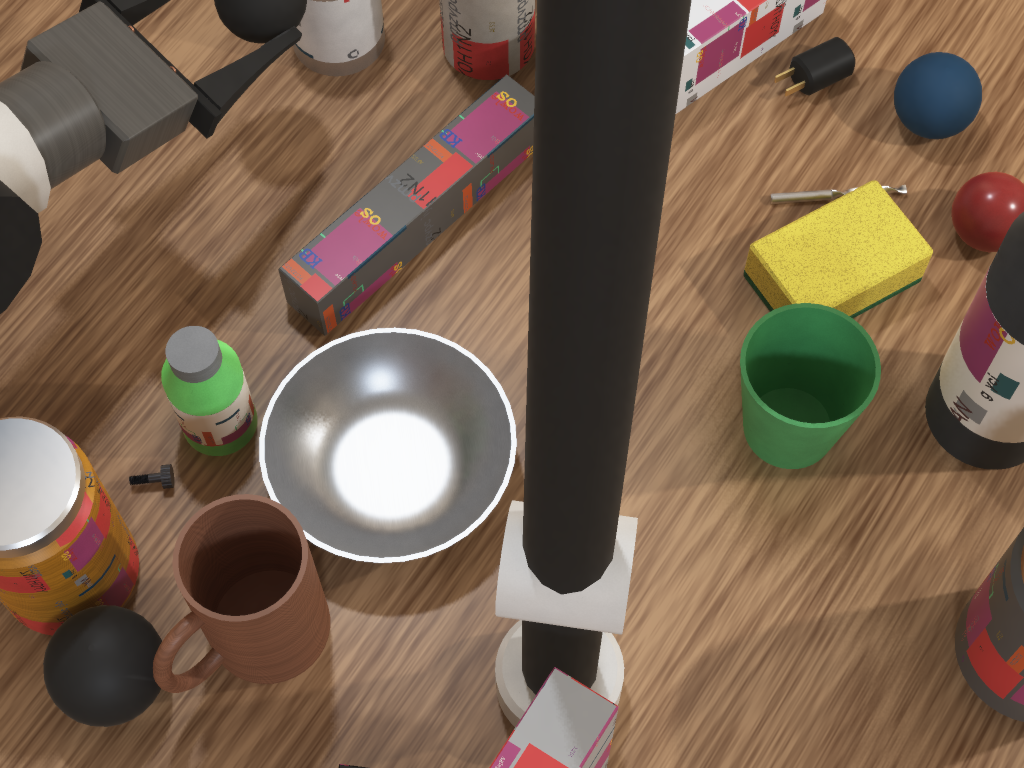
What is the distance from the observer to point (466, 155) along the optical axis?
1.062 meters

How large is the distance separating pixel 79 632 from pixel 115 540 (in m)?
0.055

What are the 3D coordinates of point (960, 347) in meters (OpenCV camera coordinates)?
(0.255, -0.021, 0.946)

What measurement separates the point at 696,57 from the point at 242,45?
1.037ft

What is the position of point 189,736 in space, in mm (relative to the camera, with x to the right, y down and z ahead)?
(-182, 199, 941)

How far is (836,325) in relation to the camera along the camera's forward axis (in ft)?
3.179

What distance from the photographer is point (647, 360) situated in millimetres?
1045

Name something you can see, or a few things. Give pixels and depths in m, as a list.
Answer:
- ball (987, 209): 1.039 m
- cup (804, 382): 1.024 m

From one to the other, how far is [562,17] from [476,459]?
58.4cm

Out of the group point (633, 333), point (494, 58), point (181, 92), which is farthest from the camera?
point (494, 58)

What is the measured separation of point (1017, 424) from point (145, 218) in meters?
0.564

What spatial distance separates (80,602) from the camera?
926mm

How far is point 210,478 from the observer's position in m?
1.011

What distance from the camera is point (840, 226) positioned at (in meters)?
1.044

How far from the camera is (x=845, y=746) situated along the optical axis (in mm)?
937

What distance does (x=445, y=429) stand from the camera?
102.0 centimetres

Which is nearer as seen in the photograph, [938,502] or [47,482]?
[47,482]

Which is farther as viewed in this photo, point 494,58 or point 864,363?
point 494,58
